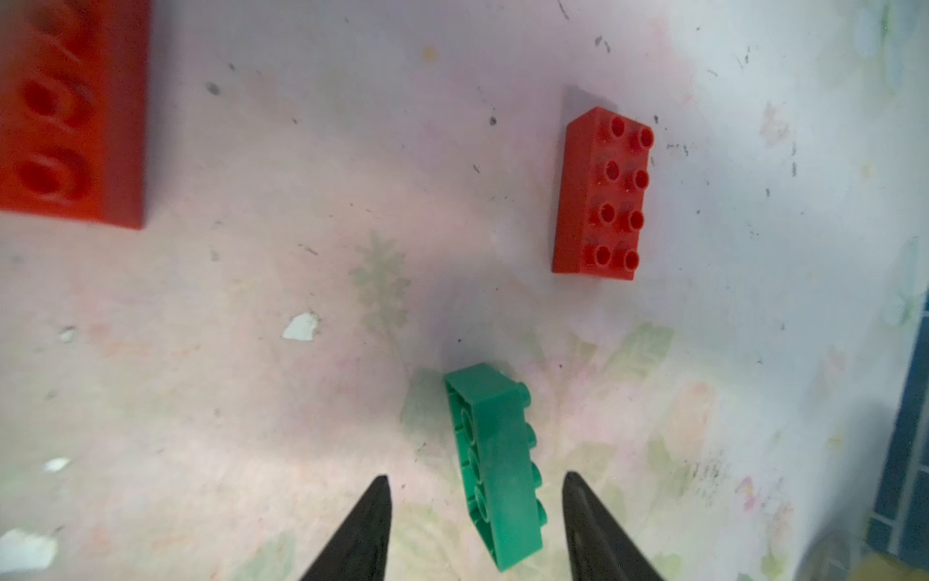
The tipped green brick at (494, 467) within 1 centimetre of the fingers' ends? nope
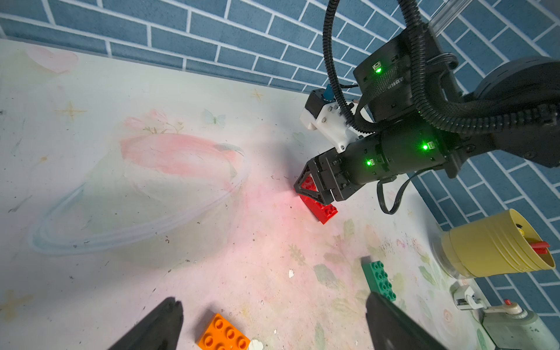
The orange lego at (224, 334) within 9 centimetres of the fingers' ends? nope
